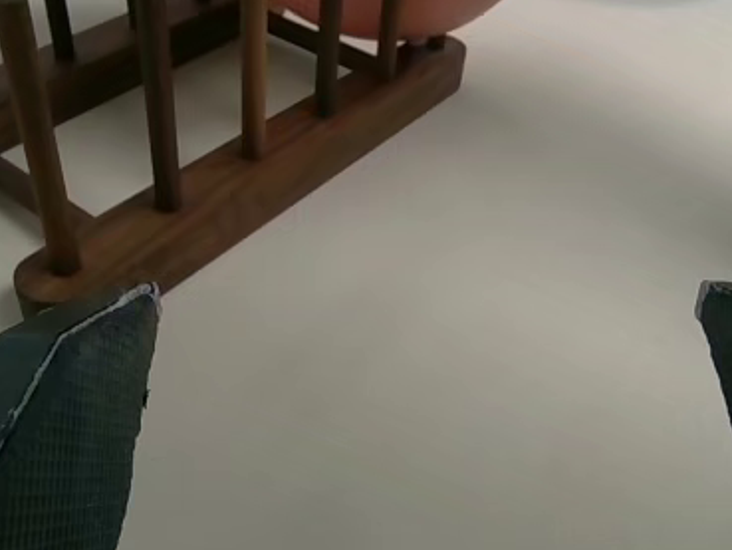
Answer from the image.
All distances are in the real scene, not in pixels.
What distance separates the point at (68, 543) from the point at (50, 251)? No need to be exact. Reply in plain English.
Roughly 145 mm in a straight line.
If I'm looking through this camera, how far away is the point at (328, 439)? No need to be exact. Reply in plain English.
I'd estimate 200 mm.
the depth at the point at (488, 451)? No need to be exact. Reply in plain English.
Depth: 201 mm.
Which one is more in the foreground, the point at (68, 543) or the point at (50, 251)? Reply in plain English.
The point at (68, 543) is nearer the lens.
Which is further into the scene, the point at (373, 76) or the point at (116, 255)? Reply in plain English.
The point at (373, 76), it's more distant.
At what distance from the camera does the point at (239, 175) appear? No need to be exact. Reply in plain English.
That's 249 mm.
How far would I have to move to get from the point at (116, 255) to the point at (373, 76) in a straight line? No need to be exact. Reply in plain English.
They're about 133 mm apart.
